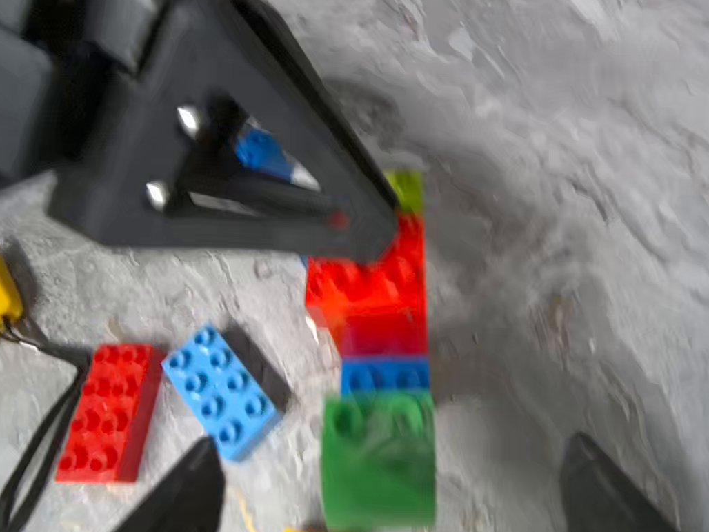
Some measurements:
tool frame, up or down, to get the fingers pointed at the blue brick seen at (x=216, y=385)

Down

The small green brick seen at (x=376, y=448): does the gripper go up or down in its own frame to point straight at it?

Down

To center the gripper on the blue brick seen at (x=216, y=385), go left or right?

Left

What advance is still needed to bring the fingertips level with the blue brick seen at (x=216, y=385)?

4.6 inches

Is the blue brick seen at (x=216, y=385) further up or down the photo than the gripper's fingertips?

Up

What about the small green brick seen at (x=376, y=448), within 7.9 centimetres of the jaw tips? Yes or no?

Yes

